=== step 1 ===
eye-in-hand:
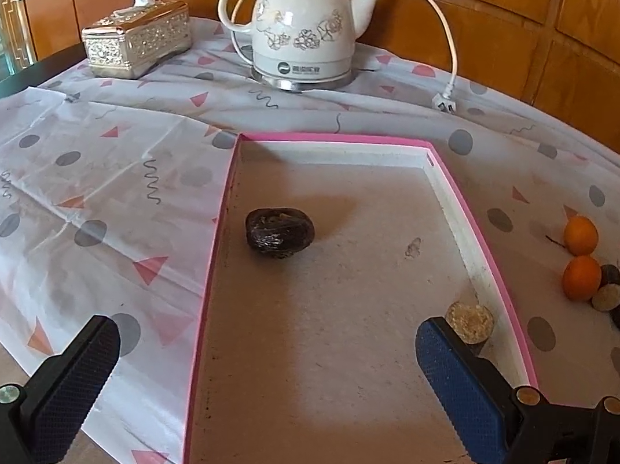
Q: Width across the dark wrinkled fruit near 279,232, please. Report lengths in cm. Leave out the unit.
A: 4.5
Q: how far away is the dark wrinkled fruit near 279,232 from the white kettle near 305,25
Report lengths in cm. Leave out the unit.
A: 30.9
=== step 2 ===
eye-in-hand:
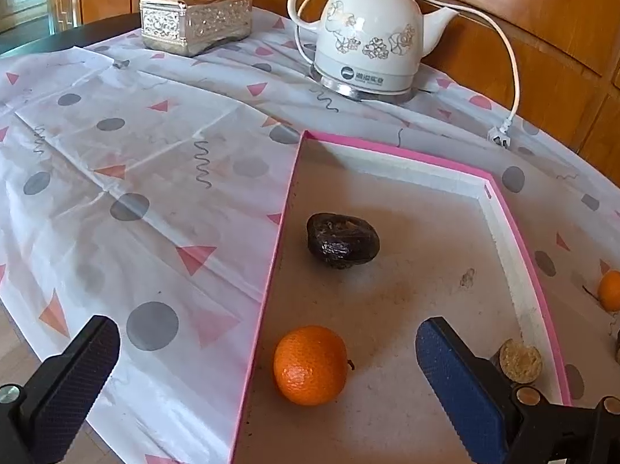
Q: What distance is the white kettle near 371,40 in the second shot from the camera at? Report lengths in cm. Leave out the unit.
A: 38.9
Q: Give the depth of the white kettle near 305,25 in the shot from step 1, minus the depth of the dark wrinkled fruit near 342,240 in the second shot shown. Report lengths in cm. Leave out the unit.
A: 19.7
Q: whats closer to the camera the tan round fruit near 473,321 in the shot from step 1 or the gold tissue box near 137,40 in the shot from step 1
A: tan round fruit
